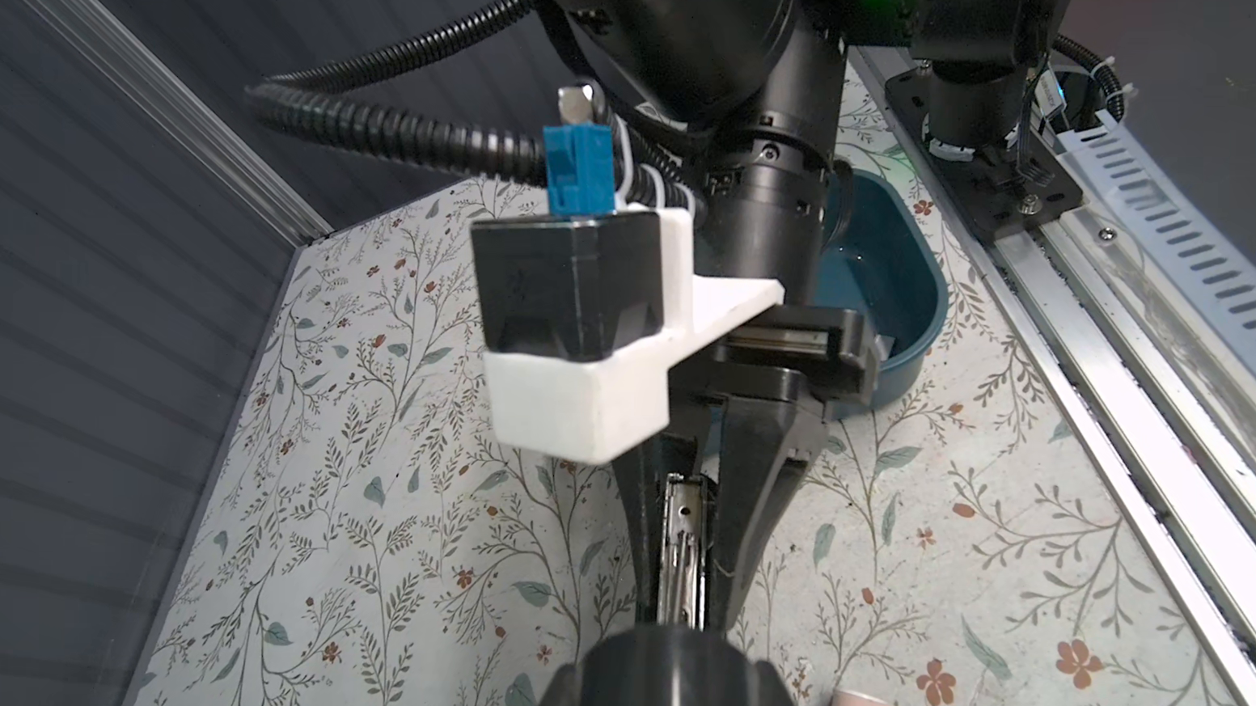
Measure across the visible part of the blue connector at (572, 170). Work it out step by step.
True span ≈ 1.3 cm
Opposite edges: (546, 172), (613, 167)
Apparent span = sqrt((613 - 546)^2 + (172 - 167)^2) = 67 px
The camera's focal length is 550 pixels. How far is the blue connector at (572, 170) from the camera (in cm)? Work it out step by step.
Depth = focal length * true span / apparent span = 550 * 1.3 / 67 = 10.7 cm
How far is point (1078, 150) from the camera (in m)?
0.402
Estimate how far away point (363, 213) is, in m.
0.792
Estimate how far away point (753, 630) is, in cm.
31.4
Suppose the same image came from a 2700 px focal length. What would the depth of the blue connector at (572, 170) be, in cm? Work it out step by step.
Depth = focal length * true span / apparent span = 2700 * 1.3 / 67 = 52.4 cm
